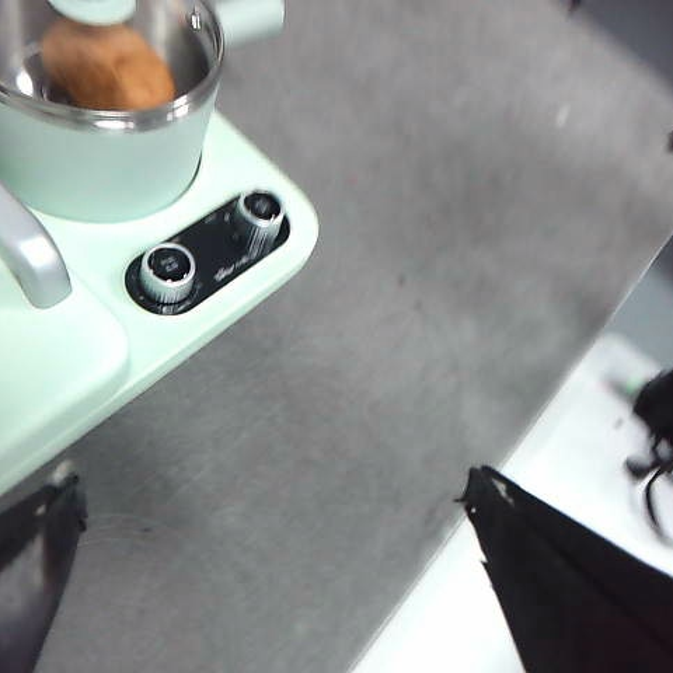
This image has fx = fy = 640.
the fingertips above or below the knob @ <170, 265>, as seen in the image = below
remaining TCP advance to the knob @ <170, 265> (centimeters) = 28
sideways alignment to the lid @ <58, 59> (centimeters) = left by 14
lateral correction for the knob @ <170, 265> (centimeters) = left by 7
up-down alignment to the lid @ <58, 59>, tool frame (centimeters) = up by 9
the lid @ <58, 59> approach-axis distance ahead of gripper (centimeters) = 32
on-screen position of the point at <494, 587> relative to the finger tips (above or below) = below
